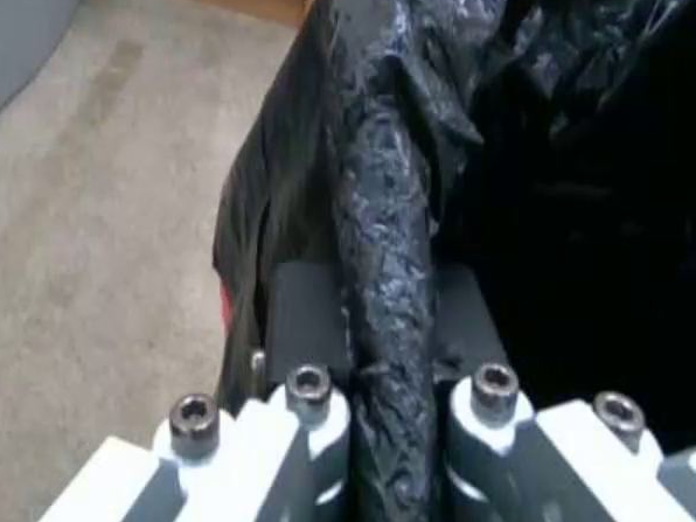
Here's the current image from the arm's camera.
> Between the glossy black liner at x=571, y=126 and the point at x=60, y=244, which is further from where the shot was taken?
The point at x=60, y=244
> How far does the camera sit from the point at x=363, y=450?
0.096 metres
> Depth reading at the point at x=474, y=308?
0.118 metres
